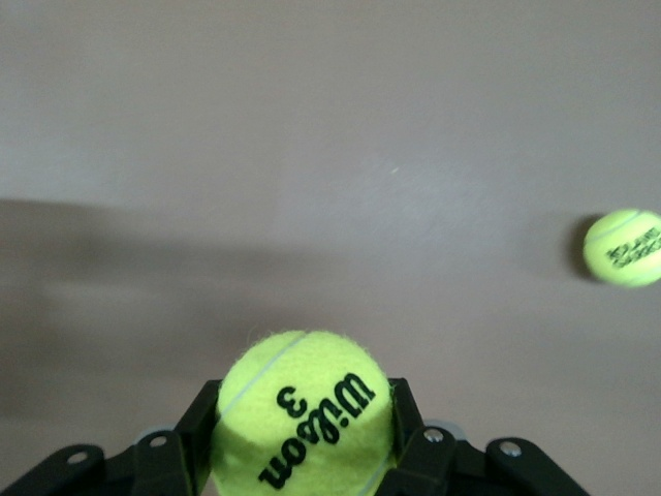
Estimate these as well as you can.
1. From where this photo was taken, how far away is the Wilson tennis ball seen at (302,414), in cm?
12.1 cm
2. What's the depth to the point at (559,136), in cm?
38.6 cm
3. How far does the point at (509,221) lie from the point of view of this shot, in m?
0.390 m
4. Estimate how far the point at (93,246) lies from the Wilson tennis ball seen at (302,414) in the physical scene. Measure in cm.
35.7 cm
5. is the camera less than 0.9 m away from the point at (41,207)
yep
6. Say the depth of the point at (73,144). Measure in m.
0.387 m
